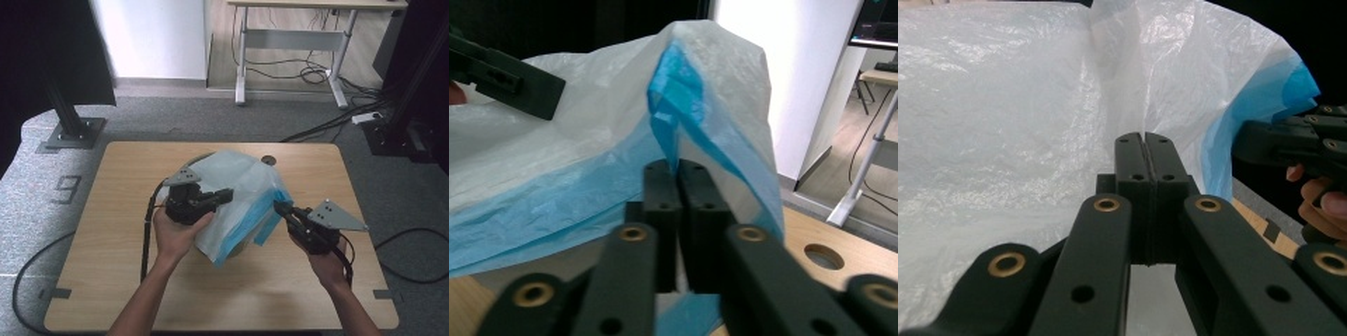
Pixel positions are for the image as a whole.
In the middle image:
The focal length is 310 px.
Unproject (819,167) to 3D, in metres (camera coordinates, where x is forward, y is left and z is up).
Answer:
(2.135, -0.976, 0.005)

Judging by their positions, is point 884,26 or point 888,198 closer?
point 884,26

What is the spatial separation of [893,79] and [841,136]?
157.0 centimetres

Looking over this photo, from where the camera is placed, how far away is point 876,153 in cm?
162.1

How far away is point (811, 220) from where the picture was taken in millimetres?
511

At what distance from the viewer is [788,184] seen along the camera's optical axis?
1.809m

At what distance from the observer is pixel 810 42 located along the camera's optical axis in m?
1.547

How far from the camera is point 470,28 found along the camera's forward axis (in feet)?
3.288

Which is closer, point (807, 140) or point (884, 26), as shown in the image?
point (884, 26)

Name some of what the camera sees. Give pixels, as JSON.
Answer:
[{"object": "blue band", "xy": [672, 90]}]

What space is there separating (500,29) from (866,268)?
1293 millimetres

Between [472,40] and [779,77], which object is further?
[779,77]

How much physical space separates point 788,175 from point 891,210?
0.554m

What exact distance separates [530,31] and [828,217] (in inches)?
64.78

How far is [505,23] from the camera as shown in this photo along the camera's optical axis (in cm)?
108.9

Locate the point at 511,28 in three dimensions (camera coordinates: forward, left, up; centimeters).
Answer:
(111.5, 62.3, 53.8)

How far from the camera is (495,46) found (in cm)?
109.1

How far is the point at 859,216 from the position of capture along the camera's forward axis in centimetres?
167.2
